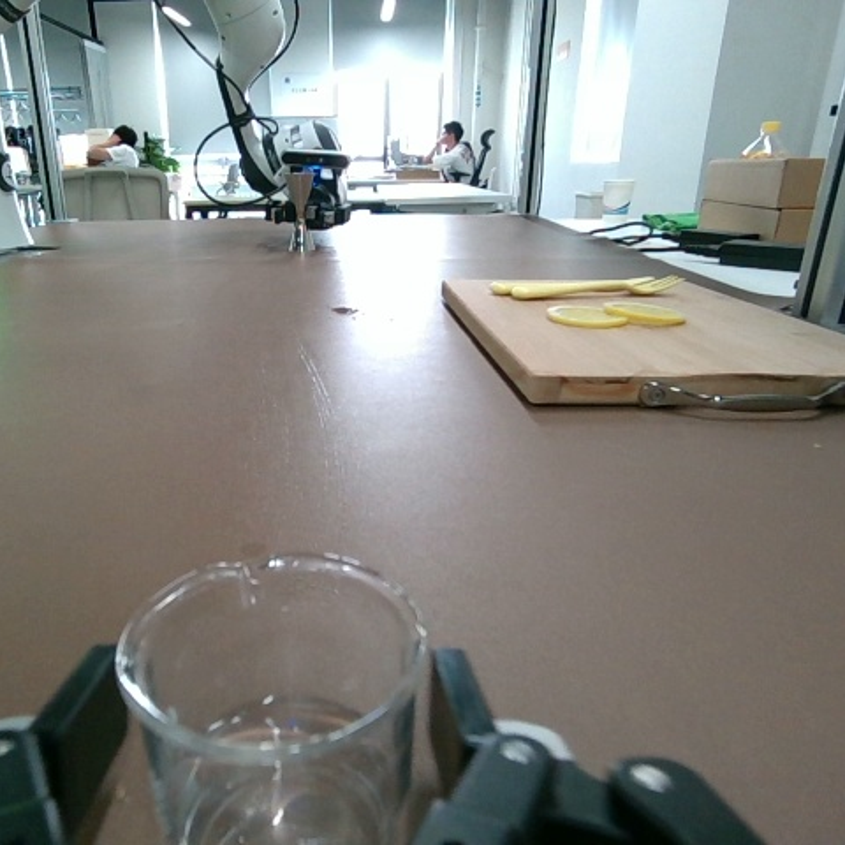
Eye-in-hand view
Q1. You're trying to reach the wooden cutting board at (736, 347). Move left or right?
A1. right

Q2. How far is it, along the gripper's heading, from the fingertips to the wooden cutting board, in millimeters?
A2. 271 mm

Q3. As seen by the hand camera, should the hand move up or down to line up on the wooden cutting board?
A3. up

